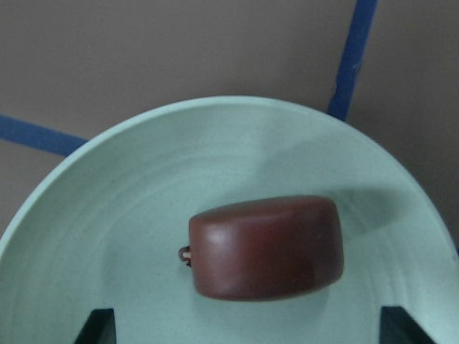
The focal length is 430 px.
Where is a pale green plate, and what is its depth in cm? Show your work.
Location: (94, 239)
Edges: (1, 241), (450, 241)
Apparent size = 450 - 1 = 449 px
True size ≈ 17.6 cm
Distance = focal length * true size / apparent size = 430 * 17.6 / 449 = 16.9 cm
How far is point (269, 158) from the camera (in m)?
0.188
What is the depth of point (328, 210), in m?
0.161
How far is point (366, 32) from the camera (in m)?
0.204
